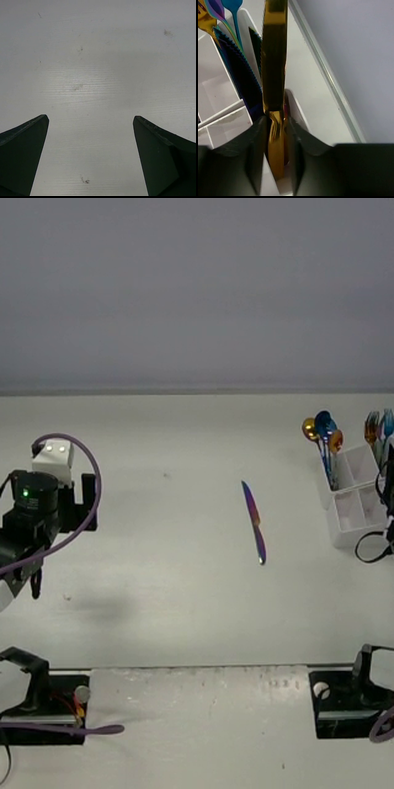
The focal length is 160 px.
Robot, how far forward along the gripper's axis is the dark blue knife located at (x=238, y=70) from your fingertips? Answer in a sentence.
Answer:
The axial distance from the jaws to the dark blue knife located at (x=238, y=70) is 0.034 meters.
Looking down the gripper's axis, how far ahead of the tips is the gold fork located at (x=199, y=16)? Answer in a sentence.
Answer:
The gold fork located at (x=199, y=16) lies ahead of the gripper tips, along the gripper axis, by 0.091 meters.
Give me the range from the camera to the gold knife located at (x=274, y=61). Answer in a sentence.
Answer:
The estimated depth of the gold knife located at (x=274, y=61) from the camera is 0.105 meters.
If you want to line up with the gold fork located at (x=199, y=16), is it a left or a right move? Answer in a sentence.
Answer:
The gold fork located at (x=199, y=16) is positioned to the gripper's left.
